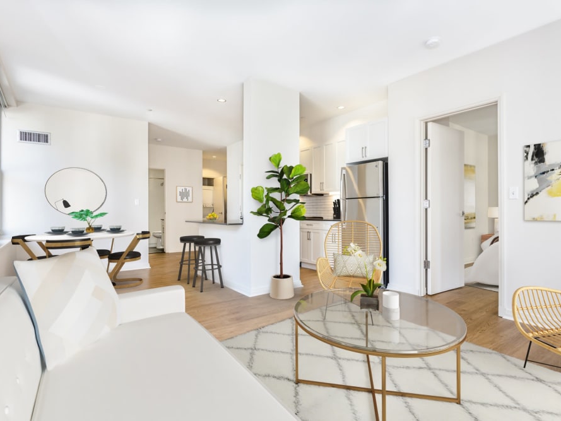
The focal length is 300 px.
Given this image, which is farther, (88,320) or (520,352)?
(520,352)

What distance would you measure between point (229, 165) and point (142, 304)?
6.70 metres

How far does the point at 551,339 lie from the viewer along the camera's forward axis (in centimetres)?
167

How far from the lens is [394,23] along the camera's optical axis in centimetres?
262

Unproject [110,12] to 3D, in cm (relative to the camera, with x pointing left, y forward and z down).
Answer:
(143, 255, -166)

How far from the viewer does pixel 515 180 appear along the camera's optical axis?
2.76m

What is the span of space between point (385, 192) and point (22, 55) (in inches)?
176

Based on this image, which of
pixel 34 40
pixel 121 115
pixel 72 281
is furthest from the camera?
pixel 121 115

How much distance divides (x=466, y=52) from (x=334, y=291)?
2879 mm

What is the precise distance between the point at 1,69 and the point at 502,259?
5.84m

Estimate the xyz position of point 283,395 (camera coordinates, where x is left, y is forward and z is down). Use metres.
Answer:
(-0.02, 1.67, 1.04)

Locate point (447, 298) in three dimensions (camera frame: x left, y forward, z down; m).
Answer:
(-1.96, 3.45, 1.04)

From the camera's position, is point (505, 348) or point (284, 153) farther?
point (284, 153)

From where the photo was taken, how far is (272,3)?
7.83 ft

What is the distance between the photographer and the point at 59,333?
1.17 meters

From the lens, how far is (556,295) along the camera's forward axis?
2012mm

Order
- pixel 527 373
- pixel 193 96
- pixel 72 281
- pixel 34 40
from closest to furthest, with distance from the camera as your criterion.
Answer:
pixel 72 281
pixel 527 373
pixel 34 40
pixel 193 96

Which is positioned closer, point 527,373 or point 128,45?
point 527,373

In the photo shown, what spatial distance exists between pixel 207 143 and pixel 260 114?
403 cm

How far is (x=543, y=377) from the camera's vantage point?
1798 mm

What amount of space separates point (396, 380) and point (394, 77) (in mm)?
3383

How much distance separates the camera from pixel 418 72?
3.55 m

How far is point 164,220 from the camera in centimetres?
792
